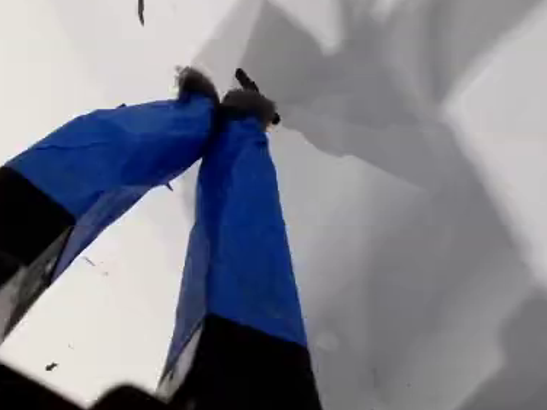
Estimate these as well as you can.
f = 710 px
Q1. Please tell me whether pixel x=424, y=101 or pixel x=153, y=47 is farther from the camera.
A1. Looks like pixel x=153, y=47.

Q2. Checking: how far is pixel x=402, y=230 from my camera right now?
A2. Approximately 16.0 cm.

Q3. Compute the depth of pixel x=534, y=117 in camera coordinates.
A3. 14.0 cm from the camera.

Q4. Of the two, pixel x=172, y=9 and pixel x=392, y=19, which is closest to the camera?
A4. Pixel x=392, y=19 is closest.

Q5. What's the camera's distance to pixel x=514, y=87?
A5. 14.0 cm.

